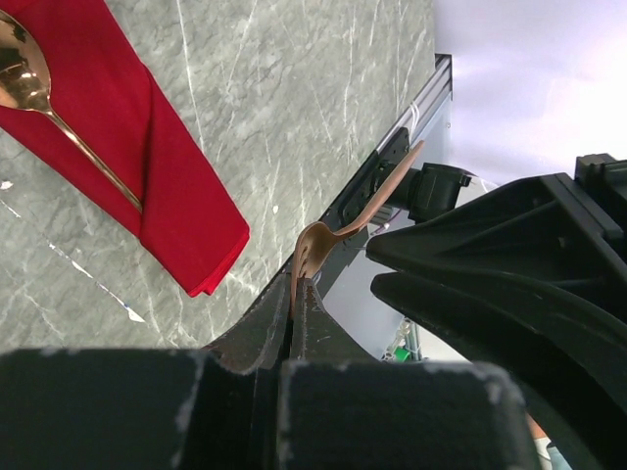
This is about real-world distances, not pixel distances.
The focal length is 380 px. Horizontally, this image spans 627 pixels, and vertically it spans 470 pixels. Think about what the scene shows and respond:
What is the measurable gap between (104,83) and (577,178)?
0.255m

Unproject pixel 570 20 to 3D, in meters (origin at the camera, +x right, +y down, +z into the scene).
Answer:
(0.372, -0.313, 0.546)

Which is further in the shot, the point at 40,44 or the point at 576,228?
the point at 40,44

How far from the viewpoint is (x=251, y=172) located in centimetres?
37.8

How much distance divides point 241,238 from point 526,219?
0.849 ft

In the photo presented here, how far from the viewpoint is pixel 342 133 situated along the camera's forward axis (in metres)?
0.485

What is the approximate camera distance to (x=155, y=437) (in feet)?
0.097

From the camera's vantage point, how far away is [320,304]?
110mm

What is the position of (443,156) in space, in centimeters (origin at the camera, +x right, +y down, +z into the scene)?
(27.8, -17.3, 81.3)

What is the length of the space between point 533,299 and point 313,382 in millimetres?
105

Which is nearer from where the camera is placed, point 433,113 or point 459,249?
point 459,249

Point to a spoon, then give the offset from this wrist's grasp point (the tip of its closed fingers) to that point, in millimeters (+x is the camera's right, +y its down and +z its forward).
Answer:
(22, 61), offset (-141, -107, 43)

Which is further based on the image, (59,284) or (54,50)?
(59,284)

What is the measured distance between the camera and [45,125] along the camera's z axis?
0.719 ft

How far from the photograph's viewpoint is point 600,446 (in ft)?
0.363

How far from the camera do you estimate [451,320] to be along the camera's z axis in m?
0.162

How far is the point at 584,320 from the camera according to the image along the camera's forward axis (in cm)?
9.8

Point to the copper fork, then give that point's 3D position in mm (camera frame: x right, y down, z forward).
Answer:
(314,248), at (1, 4, 160)

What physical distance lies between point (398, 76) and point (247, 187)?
0.322 meters
